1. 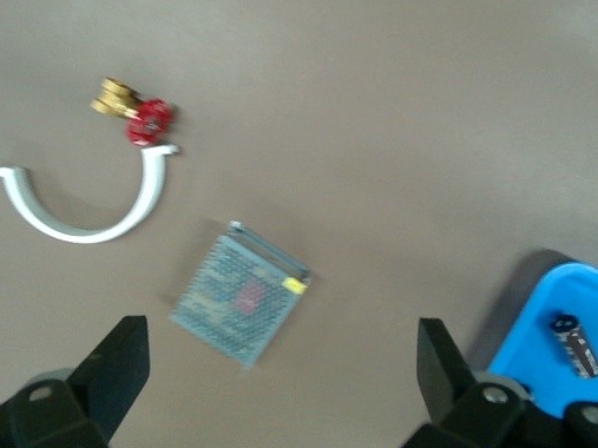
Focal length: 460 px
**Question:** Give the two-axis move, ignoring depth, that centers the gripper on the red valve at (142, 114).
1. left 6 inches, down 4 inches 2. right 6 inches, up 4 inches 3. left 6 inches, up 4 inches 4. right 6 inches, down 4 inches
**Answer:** 3

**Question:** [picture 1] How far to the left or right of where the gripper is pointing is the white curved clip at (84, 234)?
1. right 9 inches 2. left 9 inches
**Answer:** 2

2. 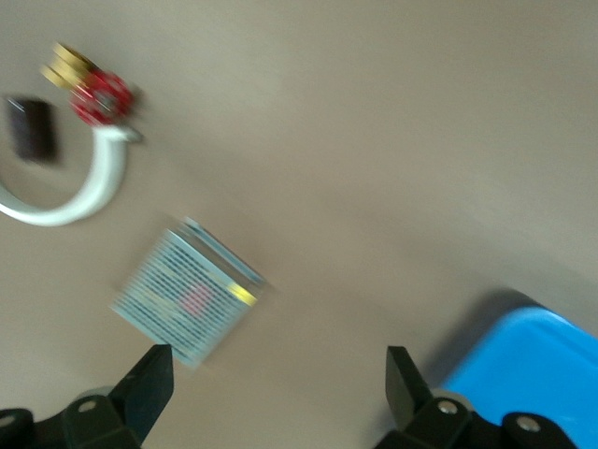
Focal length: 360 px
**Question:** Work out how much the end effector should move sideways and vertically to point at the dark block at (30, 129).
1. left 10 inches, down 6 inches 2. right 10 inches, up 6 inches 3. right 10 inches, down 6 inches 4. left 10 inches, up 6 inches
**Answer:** 4

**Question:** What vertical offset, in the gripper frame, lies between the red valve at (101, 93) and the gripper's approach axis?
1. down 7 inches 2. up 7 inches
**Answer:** 2

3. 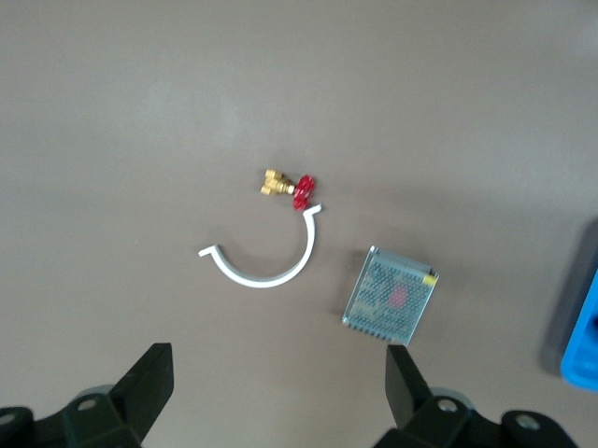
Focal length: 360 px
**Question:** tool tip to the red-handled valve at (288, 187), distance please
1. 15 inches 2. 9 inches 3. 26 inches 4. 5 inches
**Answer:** 1

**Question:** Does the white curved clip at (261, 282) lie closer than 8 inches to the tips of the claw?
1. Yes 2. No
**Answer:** 2

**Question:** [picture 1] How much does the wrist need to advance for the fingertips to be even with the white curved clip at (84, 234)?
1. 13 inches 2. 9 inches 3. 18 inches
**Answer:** 1

